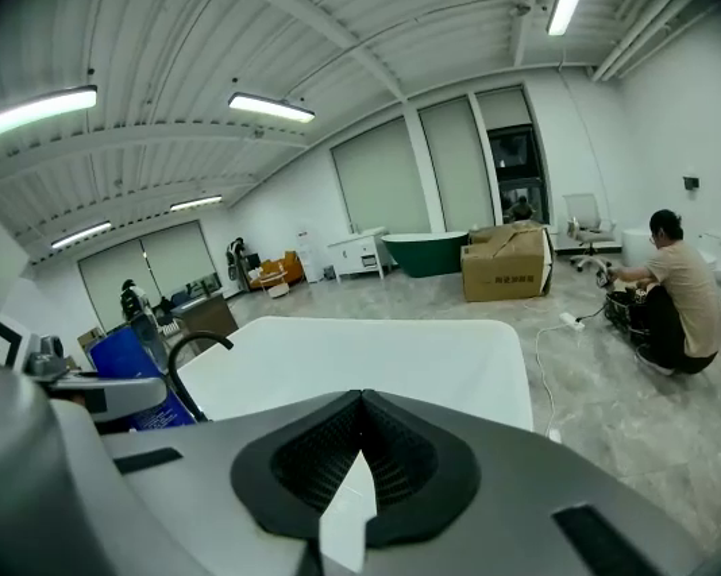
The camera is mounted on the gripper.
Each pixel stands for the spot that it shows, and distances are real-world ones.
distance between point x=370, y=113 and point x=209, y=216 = 17.4ft
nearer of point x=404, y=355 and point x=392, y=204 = point x=404, y=355
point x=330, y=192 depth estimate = 12.5ft
